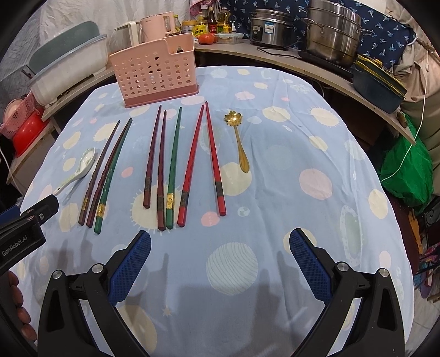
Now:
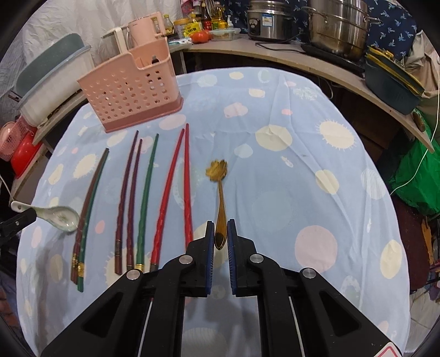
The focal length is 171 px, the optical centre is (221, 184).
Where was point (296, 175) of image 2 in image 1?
[294, 136]
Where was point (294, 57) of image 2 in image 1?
[291, 62]
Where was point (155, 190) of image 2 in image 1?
[184, 142]
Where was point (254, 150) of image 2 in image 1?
[262, 120]
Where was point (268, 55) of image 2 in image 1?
[268, 59]
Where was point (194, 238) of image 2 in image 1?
[221, 172]
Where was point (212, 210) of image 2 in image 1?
[234, 154]
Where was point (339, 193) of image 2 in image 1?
[328, 151]
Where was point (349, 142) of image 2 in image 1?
[335, 122]
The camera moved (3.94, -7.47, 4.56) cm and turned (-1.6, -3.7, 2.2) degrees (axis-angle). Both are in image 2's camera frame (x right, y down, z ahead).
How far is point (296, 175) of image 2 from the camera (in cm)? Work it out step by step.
Match in image 1: (294, 136)
Lens distortion: too large to triangulate
Depth ≈ 18.5 cm
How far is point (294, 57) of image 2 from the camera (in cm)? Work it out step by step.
Match in image 1: (291, 62)
Lens distortion: too large to triangulate
Depth ≈ 44.3 cm
